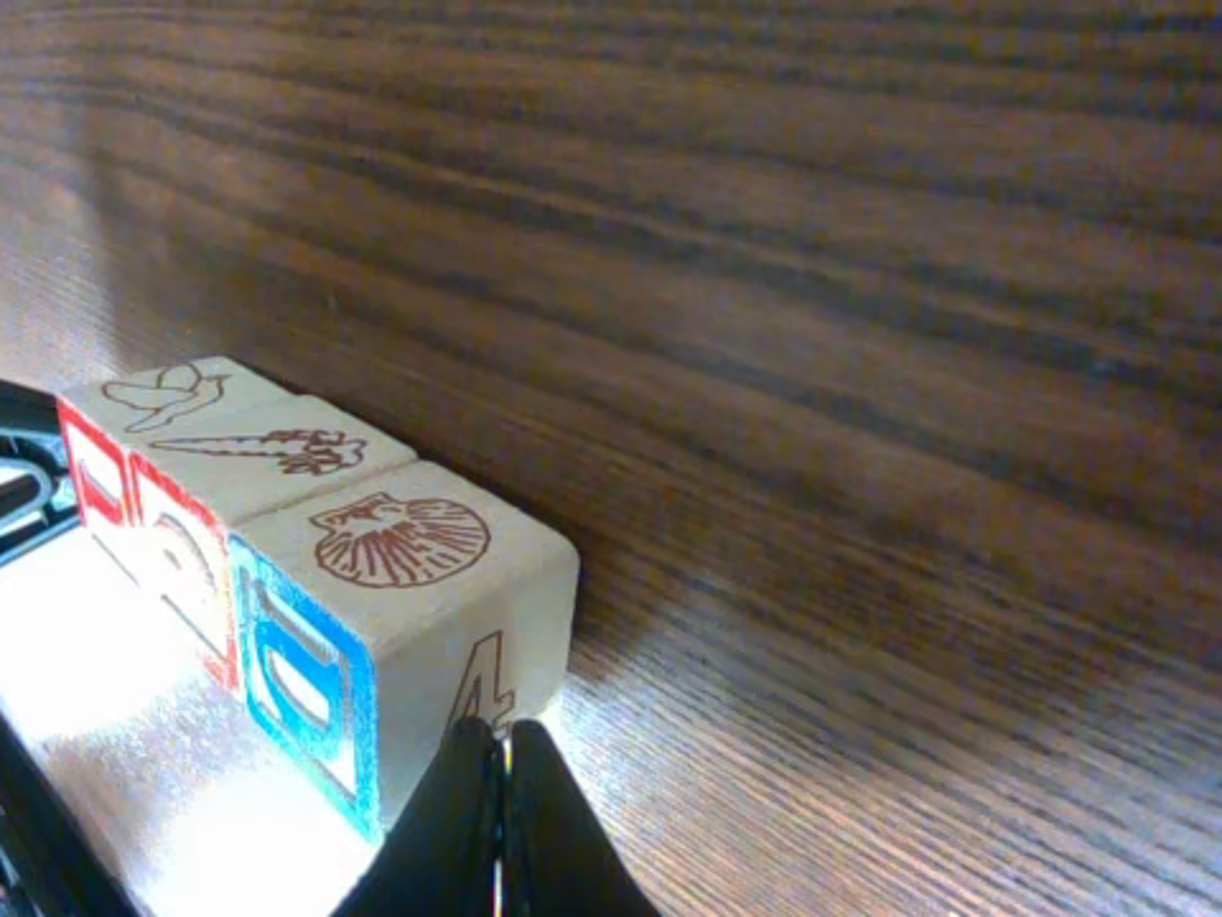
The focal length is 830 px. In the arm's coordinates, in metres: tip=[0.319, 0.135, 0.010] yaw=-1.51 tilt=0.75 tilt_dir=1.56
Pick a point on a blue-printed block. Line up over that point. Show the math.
Blue-printed block: at (367, 620)
Going straight down, the gripper lands at: (600, 677)
Error right in the picture ≈ -0.008 m
Error up in the picture ≈ 0.021 m
Picture right, in the arm's axes = (cos(yaw), sin(yaw)) = (cos(-1.51), sin(-1.51)) = (0.061, -0.998)
Picture up, in the arm's axes = (-sin(yaw), cos(yaw)) = (0.998, 0.061)
Move = error right · picture right + error up · picture up = -0.008 · (0.061, -0.998) + 0.021 · (0.998, 0.061) = (0.020, 0.009) m
New position = tip + move = (0.319, 0.135) + (0.020, 0.009) = (0.339, 0.144) m
Distance to move = √(0.020² + 0.009²) = 0.022 m
Already lined up (within 0.02 m)? 0.022 ≥ 0.02, so no
